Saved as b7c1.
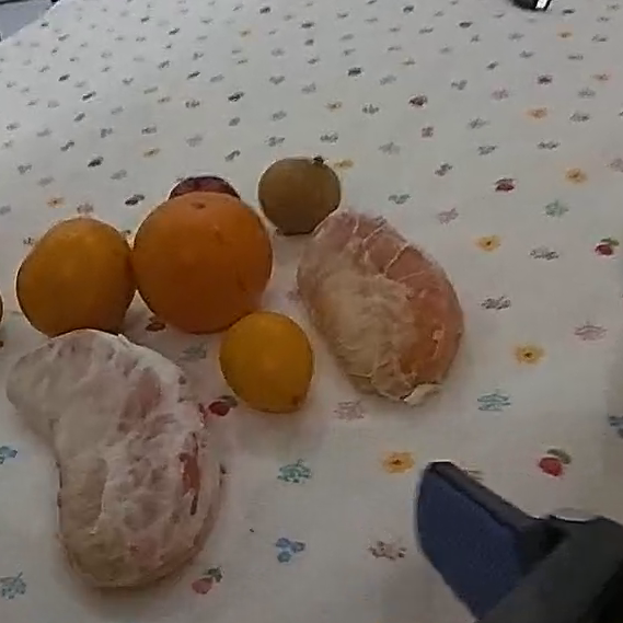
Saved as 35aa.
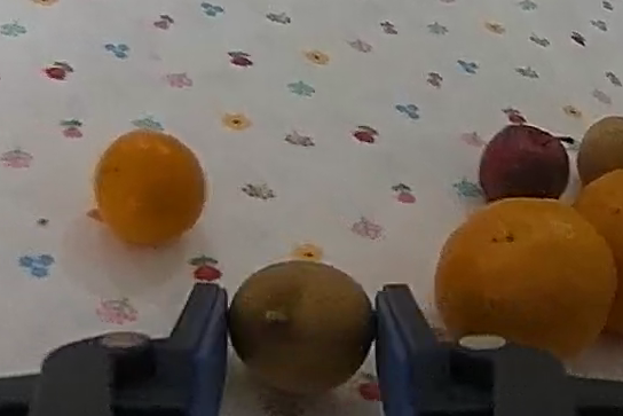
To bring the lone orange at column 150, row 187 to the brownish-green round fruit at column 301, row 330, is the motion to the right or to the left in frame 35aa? right
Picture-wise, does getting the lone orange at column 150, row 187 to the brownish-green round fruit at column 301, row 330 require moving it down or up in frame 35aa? down
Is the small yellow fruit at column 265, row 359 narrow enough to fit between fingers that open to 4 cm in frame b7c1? yep
